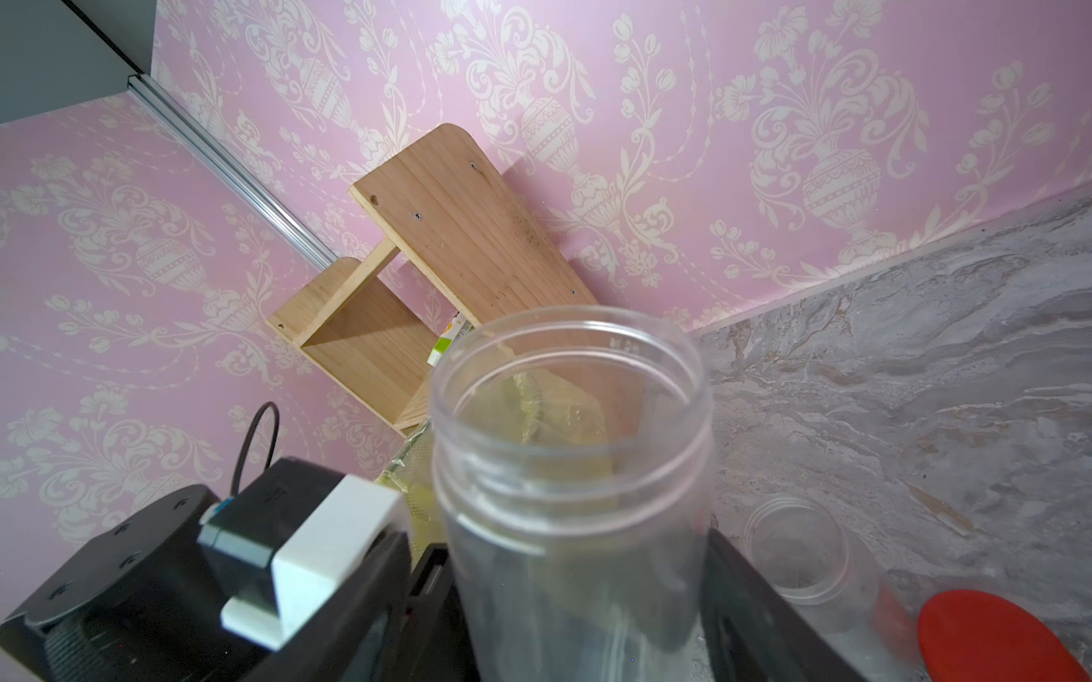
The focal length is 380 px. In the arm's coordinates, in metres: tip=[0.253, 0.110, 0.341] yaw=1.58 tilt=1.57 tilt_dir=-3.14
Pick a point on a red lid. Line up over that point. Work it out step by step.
Red lid: pixel (984, 640)
Going straight down, the gripper lands: below the picture
Gap right in the picture ~ 0.099 m
Gap up in the picture ~ 0.072 m
Picture right, in the arm's axes = (cos(yaw), sin(yaw)) = (cos(1.58), sin(1.58)) = (-0.009, 1.000)
Picture up, in the arm's axes = (-sin(yaw), cos(yaw)) = (-1.000, -0.009)
Move = gap right * picture right + gap up * picture up = 0.099 * (-0.009, 1.000) + 0.072 * (-1.000, -0.009) = (-0.073, 0.098) m
New position = tip + move = (0.253, 0.110) + (-0.073, 0.098) = (0.180, 0.208) m
Distance to move = sqrt((-0.073)**2 + 0.098**2) = 0.122 m
Lined up to begin with (within 0.02 m)? 0.122 >= 0.02, so no
